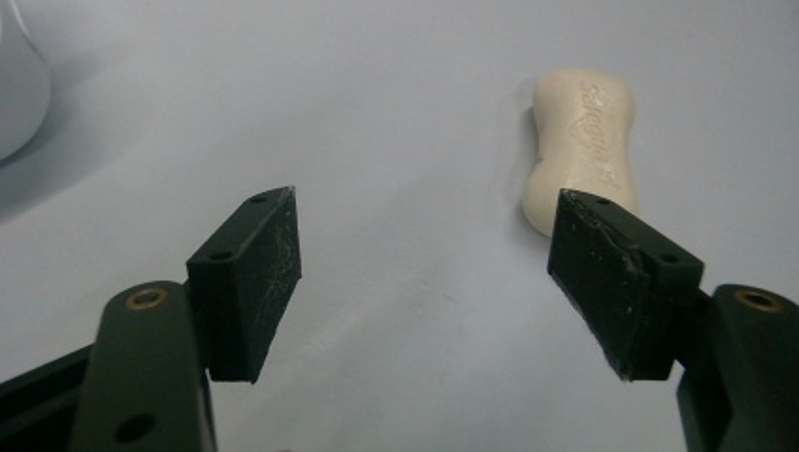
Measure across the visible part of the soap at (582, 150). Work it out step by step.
Actual size ≈ 3.9 cm
Opposite edges: (537, 153), (627, 149)
Size in the image = √((627 − 537)² + (153 − 149)²) = 90 px
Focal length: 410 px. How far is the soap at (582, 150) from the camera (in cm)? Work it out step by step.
Depth = focal length × actual size / size in the image = 410 × 3.9 / 90 = 17.8 cm
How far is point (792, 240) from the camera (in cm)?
20.8
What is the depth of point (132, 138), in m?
0.20
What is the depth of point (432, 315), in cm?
17.6
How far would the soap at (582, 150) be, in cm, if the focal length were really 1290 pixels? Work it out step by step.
Depth = focal length × actual size / size in the image = 1290 × 3.9 / 90 = 55.9 cm
